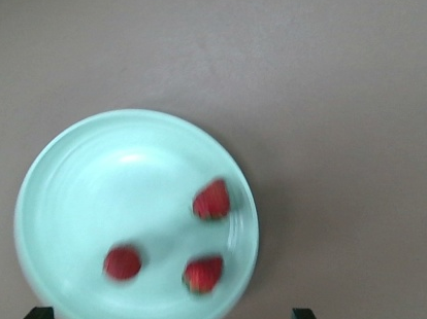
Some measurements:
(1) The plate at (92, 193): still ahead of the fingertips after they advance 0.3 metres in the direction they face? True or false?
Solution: false
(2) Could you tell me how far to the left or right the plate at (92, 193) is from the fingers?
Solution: 8.1 centimetres to the left
